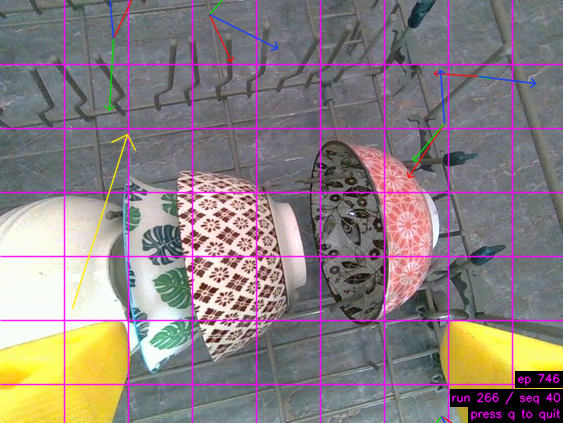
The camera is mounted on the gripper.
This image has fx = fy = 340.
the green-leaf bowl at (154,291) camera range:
17.0 cm
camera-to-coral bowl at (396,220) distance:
17.2 cm
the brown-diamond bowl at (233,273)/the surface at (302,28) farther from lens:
the surface at (302,28)
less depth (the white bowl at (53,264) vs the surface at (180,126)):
the white bowl at (53,264)
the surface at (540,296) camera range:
31.7 cm
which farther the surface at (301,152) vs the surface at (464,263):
the surface at (301,152)
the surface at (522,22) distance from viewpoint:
37.4 cm
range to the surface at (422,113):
34.3 cm
